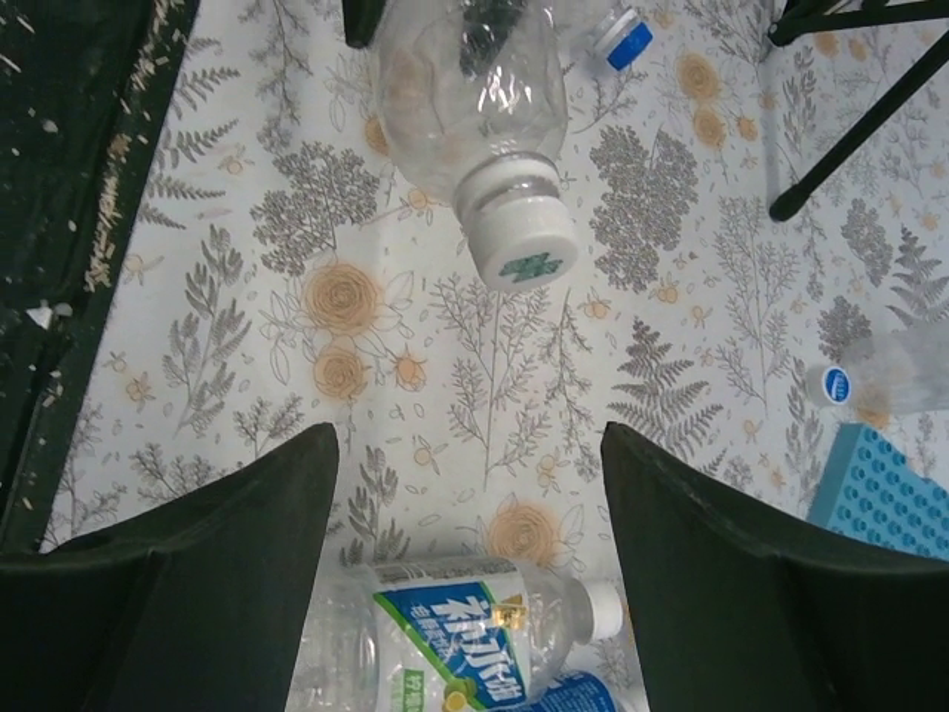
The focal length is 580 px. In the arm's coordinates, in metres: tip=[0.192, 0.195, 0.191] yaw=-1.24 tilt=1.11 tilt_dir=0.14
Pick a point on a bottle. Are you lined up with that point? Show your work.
Bottle: at (466, 73)
Spot straight below the gripper: (355, 458)
Gap right in the picture: about -0.004 m
Gap up in the picture: about 0.098 m
Picture right, in the arm's axes = (cos(yaw), sin(yaw)) = (cos(-1.24), sin(-1.24)) = (0.325, -0.946)
Picture up, in the arm's axes = (-sin(yaw), cos(yaw)) = (0.946, 0.325)
Move = gap right * picture right + gap up * picture up = -0.004 * (0.325, -0.946) + 0.098 * (0.946, 0.325) = (0.091, 0.036) m
New position = tip + move = (0.192, 0.195) + (0.091, 0.036) = (0.283, 0.231) m
Distance to move = sqrt(0.091^2 + 0.036^2) = 0.098 m
Lined up (within 0.02 m)? 0.098 >= 0.02, so no
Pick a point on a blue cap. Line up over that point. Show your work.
Blue cap: at (638, 40)
Spot straight below the gripper: (355, 458)
Gap right in the picture: about 0.158 m
Gap up in the picture: about 0.264 m
Picture right, in the arm's axes = (cos(yaw), sin(yaw)) = (cos(-1.24), sin(-1.24)) = (0.325, -0.946)
Picture up, in the arm's axes = (-sin(yaw), cos(yaw)) = (0.946, 0.325)
Move = gap right * picture right + gap up * picture up = 0.158 * (0.325, -0.946) + 0.264 * (0.946, 0.325) = (0.301, -0.064) m
New position = tip + move = (0.192, 0.195) + (0.301, -0.064) = (0.493, 0.131) m
Distance to move = sqrt(0.301^2 + (-0.064)^2) = 0.308 m
Lined up already (within 0.02 m)? 0.308 >= 0.02, so no
